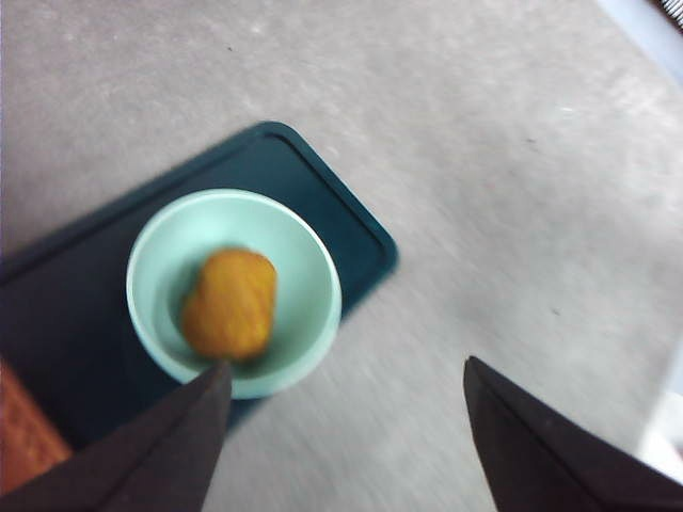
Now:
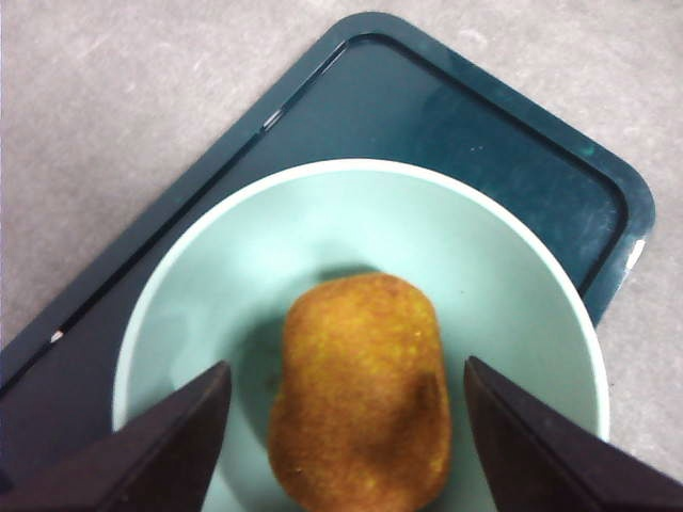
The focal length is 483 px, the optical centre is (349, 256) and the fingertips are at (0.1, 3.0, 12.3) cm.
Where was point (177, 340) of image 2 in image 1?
[154, 258]
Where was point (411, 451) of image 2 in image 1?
[255, 326]
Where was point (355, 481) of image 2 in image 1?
[228, 331]
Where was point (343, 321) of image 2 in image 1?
[234, 267]
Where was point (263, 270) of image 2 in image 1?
[197, 237]
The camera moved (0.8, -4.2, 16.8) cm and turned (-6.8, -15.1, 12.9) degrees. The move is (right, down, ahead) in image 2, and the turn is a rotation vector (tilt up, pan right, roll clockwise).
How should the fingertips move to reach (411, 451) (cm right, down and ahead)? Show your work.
Match in image 1: (255, 326)
Lens distortion: small
With the camera's turn undone = (255, 326) rotated by (6.8, 15.1, -12.9) degrees = (394, 272)
Disparity in y = 272 - 451 = -179 px
Pixels from centre = 272 - 256 = 16 px
Depth = (focal length · move down - pixels from centre · move ahead) / disparity = (483 · (-4.2) - 16 · 16.8) / (-179) = (-2028.6 - 268.8) / (-179) = -2297.4 / (-179) = 12.8 cm
Right of the camera = (x - centre x) · depth / focal length = (411 - 349) · 12.8 / 483 = 1.6 cm
Down from the camera = (y - centre y) · depth / focal length = (451 - 256) · 12.8 / 483 = 5.2 cm
Offset = (right, down, depth) - fingertips = (1.6, 5.2, 12.8) - (0.1, 3.0, 12.3) = (1.5, 2.2, 0.5) cm
Is that point where the fingertips would close? no
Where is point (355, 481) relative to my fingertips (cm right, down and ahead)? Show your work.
Match in image 1: (228, 331)
Lens distortion: small
With the camera's turn undone = (228, 331) rotated by (6.8, 15.1, -12.9) degrees = (370, 282)
Disparity in y = 282 - 481 = -199 px
Pixels from centre = 282 - 256 = 26 px
Depth = (focal length · move down - pixels from centre · move ahead) / disparity = (483 · (-4.2) - 26 · 16.8) / (-199) = (-2028.6 - 436.8) / (-199) = -2465.4 / (-199) = 12.4 cm
Right of the camera = (x - centre x) · depth / focal length = (355 - 349) · 12.4 / 483 = 0.2 cm
Down from the camera = (y - centre y) · depth / focal length = (481 - 256) · 12.4 / 483 = 5.8 cm
Offset = (right, down, depth) - fingertips = (0.2, 5.8, 12.4) - (0.1, 3.0, 12.3) = (0.1, 2.8, 0.1) cm
Is that point where the fingertips would close? no
